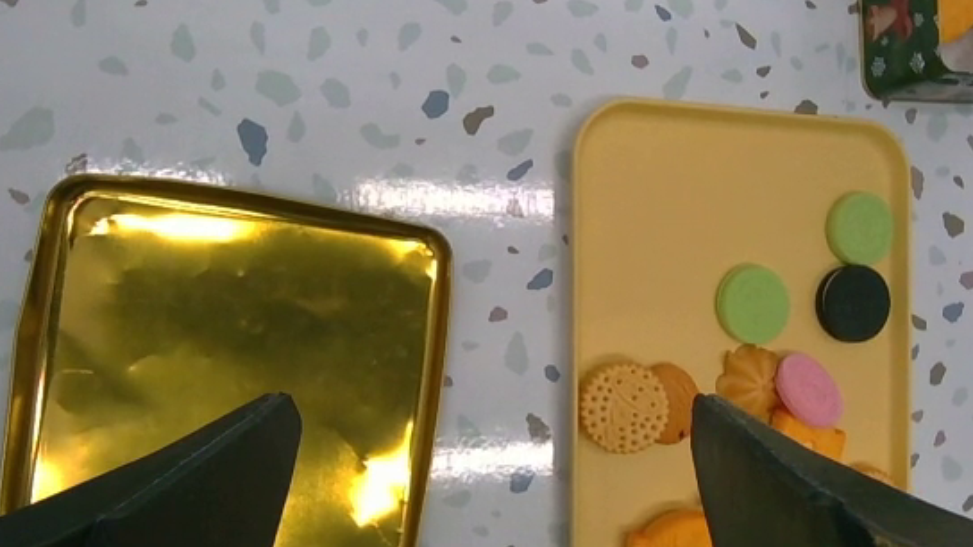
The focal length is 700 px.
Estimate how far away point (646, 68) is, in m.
0.382
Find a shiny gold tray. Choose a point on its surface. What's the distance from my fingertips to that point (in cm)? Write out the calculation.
Where the fingertips would meet: pixel (491, 407), depth ≈ 14.8 cm
Shiny gold tray: pixel (183, 302), depth ≈ 31.1 cm
Ahead = object depth − fingertip depth = 31.1 − 14.8 = 16.3 cm
Right of the fingertips ≈ -14.8 cm
Down from the fingertips ≈ -2.0 cm
Total distance = √(ahead² + right² + down²) = √(16.3² + (-14.8)² + (-2.0)²) = 22.1 cm
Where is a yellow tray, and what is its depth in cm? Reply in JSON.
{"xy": [691, 192], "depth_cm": 38.8}
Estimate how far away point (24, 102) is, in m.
0.295
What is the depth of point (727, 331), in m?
0.391
